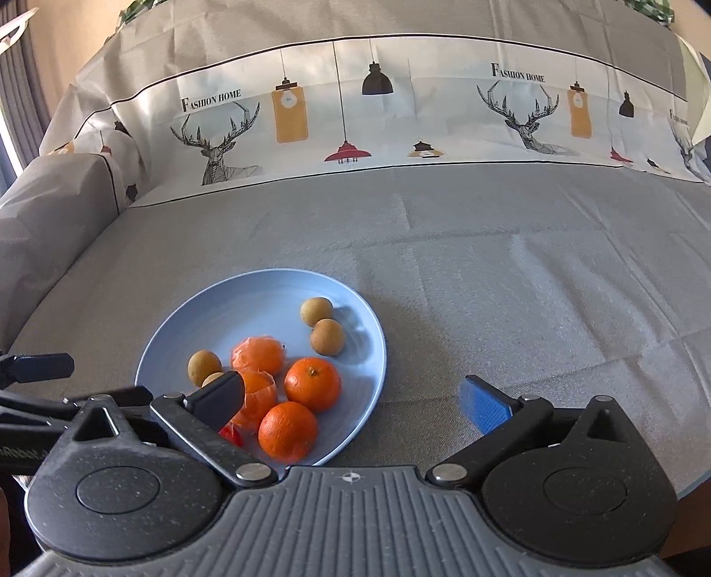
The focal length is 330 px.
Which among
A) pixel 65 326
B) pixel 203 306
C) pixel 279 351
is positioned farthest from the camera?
pixel 65 326

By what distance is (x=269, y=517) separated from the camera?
4.5cm

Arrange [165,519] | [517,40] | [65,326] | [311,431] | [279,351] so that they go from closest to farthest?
[165,519] < [311,431] < [279,351] < [65,326] < [517,40]

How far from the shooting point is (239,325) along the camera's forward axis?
28.7cm

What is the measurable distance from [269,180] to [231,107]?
200 millimetres

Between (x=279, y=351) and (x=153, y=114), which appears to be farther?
(x=153, y=114)

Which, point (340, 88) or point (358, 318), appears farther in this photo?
point (340, 88)

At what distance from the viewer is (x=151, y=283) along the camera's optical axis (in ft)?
1.174

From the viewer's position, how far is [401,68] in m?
0.507

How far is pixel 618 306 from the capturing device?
0.830 ft

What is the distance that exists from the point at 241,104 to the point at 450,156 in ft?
1.320

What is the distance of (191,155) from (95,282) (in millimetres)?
341

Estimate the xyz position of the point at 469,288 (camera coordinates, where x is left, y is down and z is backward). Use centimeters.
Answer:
(-11.0, -0.9, -29.8)

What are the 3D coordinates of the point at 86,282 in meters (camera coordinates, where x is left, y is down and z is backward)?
(0.378, -0.023, -0.369)

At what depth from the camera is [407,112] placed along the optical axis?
21.50 inches

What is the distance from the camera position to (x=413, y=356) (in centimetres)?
25.0

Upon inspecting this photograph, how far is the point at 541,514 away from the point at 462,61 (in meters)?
0.689

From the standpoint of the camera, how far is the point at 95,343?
290mm

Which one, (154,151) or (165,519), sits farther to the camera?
(154,151)

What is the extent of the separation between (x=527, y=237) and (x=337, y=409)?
11.33 inches

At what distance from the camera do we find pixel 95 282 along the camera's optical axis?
37.2 centimetres

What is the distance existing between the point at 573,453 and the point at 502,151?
59.6 centimetres

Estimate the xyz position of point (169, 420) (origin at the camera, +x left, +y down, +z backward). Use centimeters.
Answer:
(4.7, 3.2, -7.4)
